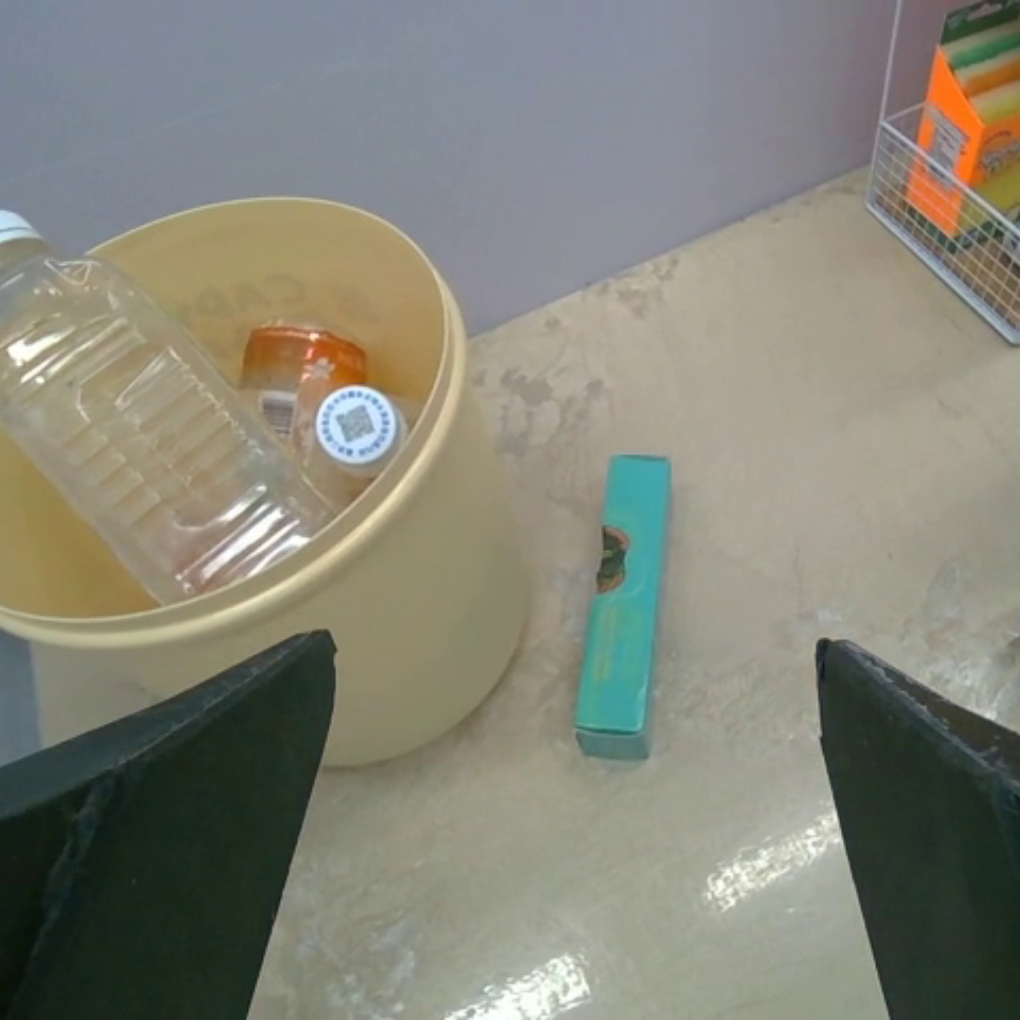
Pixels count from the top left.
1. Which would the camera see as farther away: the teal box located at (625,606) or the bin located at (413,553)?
teal box
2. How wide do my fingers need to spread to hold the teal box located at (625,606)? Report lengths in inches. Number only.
1.6
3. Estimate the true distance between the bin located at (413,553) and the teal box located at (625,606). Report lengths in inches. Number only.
6.9
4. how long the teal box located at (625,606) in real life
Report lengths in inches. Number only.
7.6
